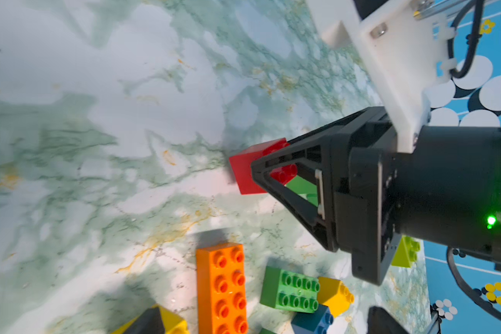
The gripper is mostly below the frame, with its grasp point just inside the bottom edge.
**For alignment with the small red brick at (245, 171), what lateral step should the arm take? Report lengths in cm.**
It comes to 1.1cm left.

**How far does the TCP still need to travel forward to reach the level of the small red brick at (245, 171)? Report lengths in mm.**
126mm along the approach axis.

